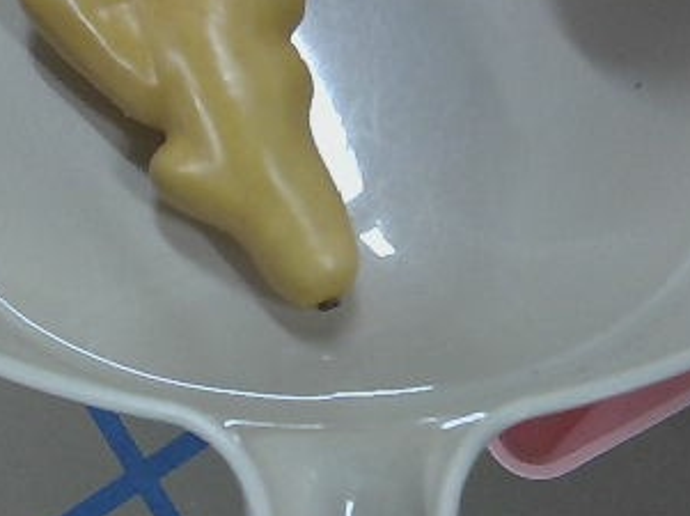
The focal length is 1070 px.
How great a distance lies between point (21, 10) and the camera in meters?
0.217

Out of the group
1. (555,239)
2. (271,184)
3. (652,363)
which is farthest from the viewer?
(555,239)

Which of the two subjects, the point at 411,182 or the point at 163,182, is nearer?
the point at 163,182

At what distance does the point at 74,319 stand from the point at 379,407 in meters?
0.064

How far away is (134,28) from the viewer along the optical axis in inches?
7.74

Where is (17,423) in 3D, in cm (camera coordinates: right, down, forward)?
(-13.7, 6.9, 43.9)

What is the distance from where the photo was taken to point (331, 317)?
0.672ft

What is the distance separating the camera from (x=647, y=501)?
15.59 inches

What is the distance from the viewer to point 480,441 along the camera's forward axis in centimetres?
14.9

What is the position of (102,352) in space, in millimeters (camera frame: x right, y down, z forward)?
(-46, 18, 198)

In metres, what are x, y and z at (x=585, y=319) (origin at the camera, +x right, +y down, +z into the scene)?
(0.045, 0.012, 0.203)

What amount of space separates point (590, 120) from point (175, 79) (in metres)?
0.085

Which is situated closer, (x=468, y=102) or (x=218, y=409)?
(x=218, y=409)

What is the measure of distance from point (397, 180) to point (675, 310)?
59mm

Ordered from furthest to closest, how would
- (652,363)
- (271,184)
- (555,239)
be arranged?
(555,239), (271,184), (652,363)

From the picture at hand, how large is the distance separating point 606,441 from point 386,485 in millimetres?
170

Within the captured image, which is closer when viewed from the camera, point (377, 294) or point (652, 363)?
point (652, 363)

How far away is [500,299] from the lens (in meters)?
0.207

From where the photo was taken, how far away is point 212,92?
193 mm

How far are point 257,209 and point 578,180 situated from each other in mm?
68

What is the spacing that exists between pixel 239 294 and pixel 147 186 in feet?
0.094

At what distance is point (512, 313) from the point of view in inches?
8.09

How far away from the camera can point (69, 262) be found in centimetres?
20.3
